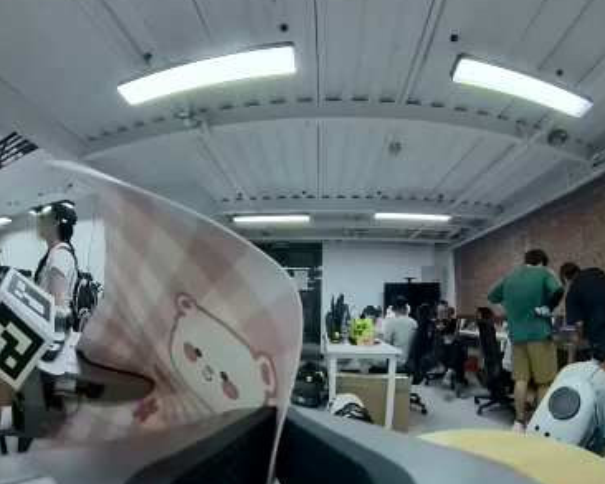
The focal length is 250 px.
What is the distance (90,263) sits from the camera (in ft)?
10.675

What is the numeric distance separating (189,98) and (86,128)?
1.250 m

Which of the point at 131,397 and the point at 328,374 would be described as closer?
the point at 131,397

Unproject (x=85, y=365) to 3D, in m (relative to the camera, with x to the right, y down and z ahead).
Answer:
(-0.212, 0.114, 0.171)

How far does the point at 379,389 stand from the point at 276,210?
3060mm

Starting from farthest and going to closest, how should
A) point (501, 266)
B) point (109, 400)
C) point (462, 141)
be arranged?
point (501, 266) → point (462, 141) → point (109, 400)

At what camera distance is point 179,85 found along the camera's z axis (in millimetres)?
1419

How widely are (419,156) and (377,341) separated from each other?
2200 millimetres

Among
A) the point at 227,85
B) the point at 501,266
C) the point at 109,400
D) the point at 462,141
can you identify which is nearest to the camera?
the point at 109,400

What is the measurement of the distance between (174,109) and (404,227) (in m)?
4.268

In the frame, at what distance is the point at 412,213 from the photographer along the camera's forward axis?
372.3 centimetres

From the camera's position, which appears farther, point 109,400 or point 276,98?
point 276,98

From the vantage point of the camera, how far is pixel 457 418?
1.906m

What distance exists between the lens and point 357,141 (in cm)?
272.6

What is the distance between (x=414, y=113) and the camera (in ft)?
6.878

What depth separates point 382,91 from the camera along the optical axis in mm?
2016

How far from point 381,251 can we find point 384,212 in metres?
1.577

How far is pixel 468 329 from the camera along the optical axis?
12.283ft

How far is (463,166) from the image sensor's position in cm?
295.4

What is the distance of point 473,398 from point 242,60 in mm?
3972

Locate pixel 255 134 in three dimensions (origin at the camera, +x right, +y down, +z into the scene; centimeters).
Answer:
(-49.1, -117.4, 262.5)

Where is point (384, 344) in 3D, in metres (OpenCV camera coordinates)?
(0.813, 0.973, 2.238)

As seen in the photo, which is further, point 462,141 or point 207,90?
point 462,141
